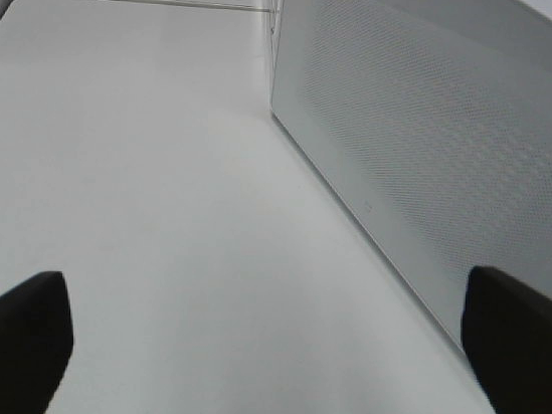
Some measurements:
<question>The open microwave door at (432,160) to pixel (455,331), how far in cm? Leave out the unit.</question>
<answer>13.1</answer>
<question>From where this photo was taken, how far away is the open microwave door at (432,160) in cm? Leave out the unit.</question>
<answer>33.5</answer>
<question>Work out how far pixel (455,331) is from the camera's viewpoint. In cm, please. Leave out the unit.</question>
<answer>37.5</answer>
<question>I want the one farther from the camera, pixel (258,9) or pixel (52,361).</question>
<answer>pixel (258,9)</answer>
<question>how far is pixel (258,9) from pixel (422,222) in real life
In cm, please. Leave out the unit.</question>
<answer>43.7</answer>
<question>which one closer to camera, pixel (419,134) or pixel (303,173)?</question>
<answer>pixel (419,134)</answer>
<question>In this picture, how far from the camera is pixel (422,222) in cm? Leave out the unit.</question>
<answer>36.7</answer>
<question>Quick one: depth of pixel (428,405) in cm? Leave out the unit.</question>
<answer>35.3</answer>
